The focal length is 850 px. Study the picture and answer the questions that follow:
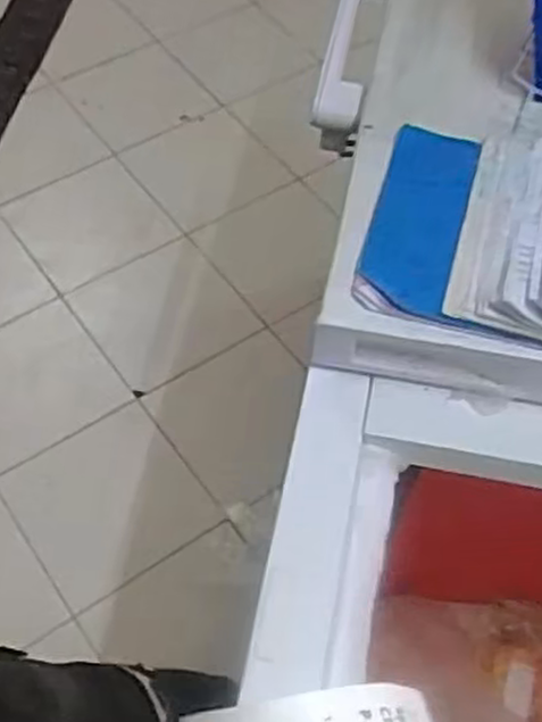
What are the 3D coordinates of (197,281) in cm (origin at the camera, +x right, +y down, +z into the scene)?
(-15.0, -16.1, 173.9)

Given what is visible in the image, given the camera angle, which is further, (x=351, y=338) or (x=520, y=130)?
(x=520, y=130)

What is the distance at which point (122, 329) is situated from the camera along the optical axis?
168.6cm

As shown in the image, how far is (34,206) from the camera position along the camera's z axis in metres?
1.824

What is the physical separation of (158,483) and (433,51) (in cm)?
92.2

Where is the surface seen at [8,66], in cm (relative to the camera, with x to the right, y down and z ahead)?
(-63.5, -71.0, 209.9)

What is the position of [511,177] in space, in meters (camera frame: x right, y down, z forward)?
(0.202, -0.153, 0.726)

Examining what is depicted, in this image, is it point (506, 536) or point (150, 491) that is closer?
point (506, 536)

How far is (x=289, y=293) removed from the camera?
1.712 m

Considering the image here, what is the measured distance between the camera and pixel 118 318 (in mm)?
1707

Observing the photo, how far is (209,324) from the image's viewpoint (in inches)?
64.98

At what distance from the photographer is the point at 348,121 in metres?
0.838

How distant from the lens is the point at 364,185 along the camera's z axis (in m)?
0.724

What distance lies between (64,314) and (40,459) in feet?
1.109

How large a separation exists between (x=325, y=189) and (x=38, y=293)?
2.145 ft

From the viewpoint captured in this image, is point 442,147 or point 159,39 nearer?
point 442,147

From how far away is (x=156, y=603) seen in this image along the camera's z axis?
4.531ft

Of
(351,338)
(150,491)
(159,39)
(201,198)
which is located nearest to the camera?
(351,338)

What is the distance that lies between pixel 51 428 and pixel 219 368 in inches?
12.84

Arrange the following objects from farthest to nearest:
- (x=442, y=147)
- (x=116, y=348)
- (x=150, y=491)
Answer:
(x=116, y=348) > (x=150, y=491) > (x=442, y=147)

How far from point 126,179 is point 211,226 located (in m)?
0.261

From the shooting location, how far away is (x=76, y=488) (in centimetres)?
149.5

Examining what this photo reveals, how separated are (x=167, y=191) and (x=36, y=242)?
1.017 ft
